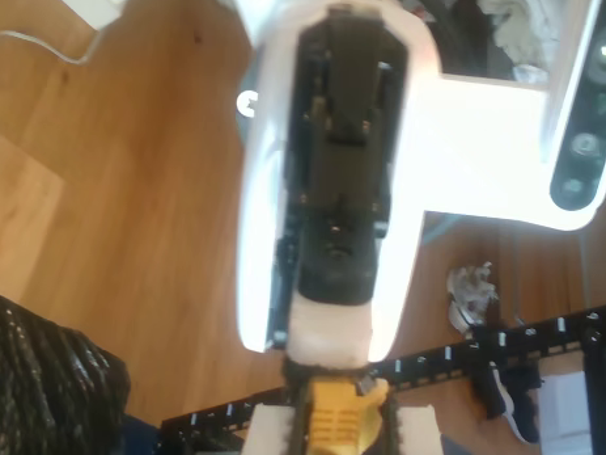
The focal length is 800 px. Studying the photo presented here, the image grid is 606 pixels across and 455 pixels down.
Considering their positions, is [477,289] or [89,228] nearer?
[89,228]

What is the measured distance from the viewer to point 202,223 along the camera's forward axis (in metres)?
2.248

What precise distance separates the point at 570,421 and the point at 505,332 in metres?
2.237

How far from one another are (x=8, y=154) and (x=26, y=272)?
11.6cm

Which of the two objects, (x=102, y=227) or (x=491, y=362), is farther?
(x=102, y=227)

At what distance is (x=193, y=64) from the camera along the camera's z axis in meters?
2.417

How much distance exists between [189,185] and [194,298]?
0.327 meters

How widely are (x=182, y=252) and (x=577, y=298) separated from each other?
1836 millimetres

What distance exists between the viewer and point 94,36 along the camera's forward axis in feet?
6.964

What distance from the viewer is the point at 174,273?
2.105 m

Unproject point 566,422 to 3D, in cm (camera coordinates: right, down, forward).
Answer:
(87.9, 65.2, 261.5)

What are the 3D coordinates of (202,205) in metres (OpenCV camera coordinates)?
(-0.283, -0.062, 2.270)

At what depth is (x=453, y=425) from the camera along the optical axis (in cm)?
247.8

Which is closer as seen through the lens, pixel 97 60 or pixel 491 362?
pixel 491 362

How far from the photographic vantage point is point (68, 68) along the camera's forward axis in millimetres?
2018

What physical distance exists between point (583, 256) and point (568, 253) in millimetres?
59

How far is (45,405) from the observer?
2.017 ft

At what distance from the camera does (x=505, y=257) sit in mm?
3218

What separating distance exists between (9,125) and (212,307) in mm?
695

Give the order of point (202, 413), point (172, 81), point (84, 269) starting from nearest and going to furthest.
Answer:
1. point (202, 413)
2. point (84, 269)
3. point (172, 81)

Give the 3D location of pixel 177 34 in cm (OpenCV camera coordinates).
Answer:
(-36.7, -56.4, 239.8)

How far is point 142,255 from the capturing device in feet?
6.670

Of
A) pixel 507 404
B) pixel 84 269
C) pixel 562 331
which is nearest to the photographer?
pixel 562 331
